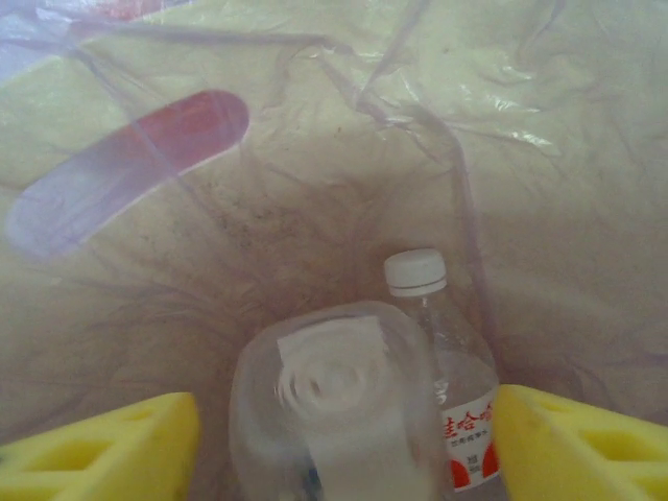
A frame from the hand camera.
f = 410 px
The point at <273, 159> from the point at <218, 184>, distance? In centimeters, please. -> The actual distance between the point at <273, 159> and the point at <218, 184> is close to 2.5 cm.
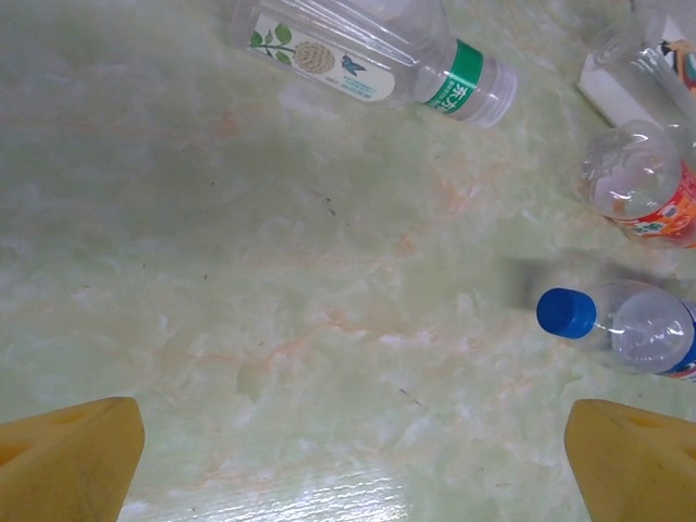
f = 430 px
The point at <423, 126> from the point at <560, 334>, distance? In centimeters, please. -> The actual distance between the point at <423, 126> and the point at <560, 334> is close to 15.7 cm.
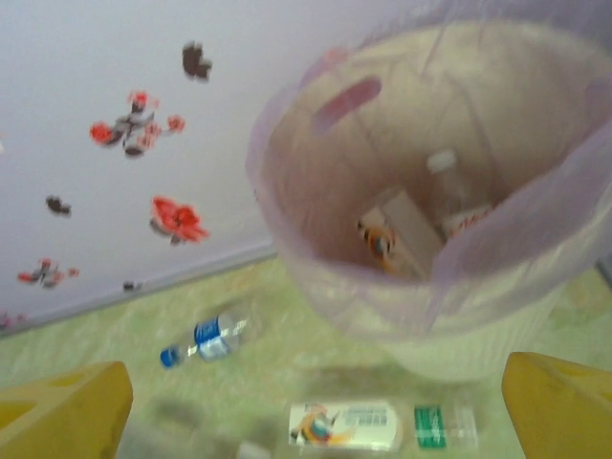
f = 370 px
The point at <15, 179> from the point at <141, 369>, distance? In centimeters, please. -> The actual distance between the point at <15, 179> and the point at <141, 369> is close to 34.2 cm.
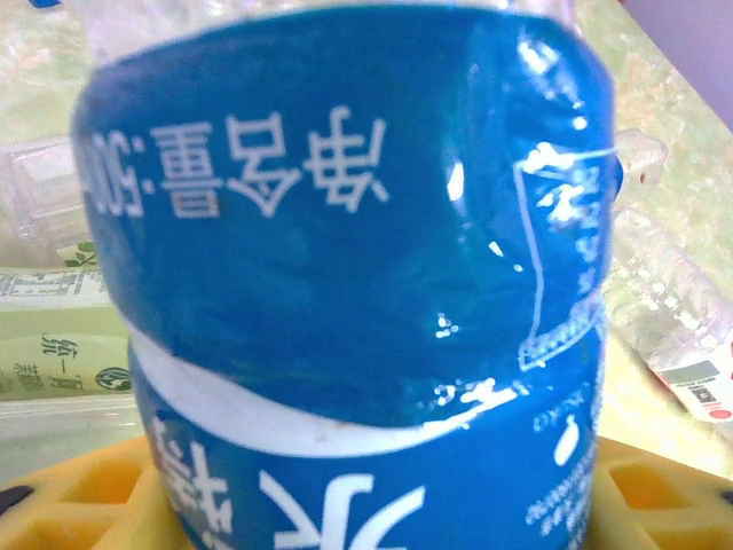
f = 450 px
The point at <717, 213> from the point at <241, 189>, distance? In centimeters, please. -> The actual distance between the point at <717, 213> and the point at <241, 189> is close to 54.3 cm.
